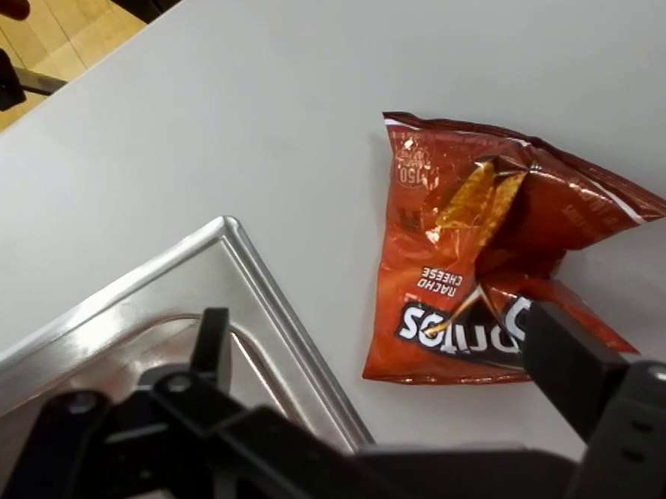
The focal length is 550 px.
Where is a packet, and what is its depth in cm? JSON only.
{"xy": [501, 204], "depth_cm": 24.9}
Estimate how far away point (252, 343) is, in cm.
33.7
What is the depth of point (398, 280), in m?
0.30
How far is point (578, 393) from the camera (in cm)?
13.1
